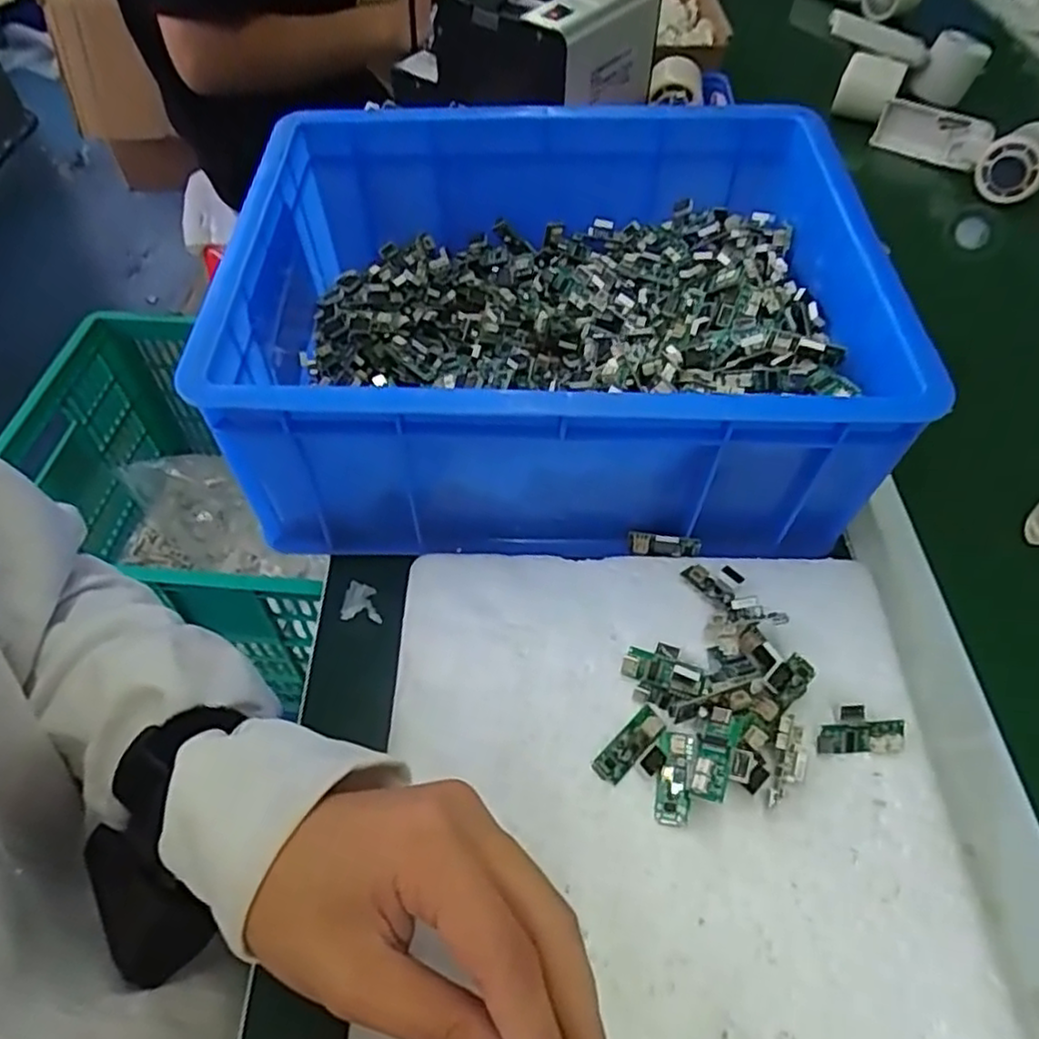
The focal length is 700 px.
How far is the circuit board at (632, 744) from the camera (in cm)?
31.9
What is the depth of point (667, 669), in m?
0.33
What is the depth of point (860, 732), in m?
0.32
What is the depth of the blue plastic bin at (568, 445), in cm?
41.3
